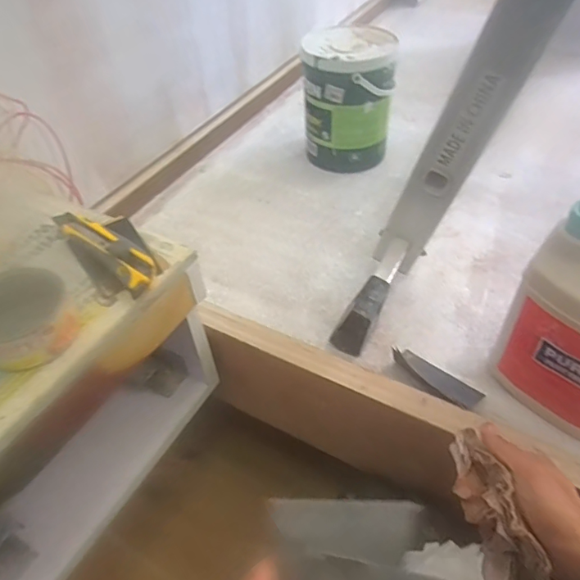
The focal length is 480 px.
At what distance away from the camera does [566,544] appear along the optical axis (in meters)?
0.374

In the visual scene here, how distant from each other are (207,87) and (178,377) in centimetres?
64.2

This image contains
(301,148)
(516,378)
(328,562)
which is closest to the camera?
(328,562)

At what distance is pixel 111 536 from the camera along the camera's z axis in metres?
0.809

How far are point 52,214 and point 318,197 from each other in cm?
48.3

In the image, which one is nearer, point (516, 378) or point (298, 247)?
point (516, 378)

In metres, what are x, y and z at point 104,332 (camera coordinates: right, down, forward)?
(-0.166, 0.038, 0.427)

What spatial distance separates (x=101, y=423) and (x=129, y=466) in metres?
0.068

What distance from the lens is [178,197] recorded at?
0.917 m

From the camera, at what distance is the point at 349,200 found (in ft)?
2.885

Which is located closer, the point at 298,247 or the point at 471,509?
the point at 471,509

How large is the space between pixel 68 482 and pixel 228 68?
2.860 ft

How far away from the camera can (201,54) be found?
0.947m

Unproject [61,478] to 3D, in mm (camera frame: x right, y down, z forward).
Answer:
(-282, 233, 587)

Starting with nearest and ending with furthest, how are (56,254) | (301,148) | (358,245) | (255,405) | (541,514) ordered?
(541,514) < (56,254) < (255,405) < (358,245) < (301,148)

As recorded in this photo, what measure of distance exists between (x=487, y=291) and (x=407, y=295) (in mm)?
121

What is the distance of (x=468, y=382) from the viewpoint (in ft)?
1.989

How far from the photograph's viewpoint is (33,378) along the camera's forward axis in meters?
0.397

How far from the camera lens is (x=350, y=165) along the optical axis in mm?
929

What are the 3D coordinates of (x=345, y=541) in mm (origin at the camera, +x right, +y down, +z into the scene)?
(38, 170, 324)

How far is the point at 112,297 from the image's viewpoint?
45.7 centimetres

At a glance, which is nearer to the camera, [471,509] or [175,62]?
[471,509]

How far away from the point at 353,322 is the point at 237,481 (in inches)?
19.14
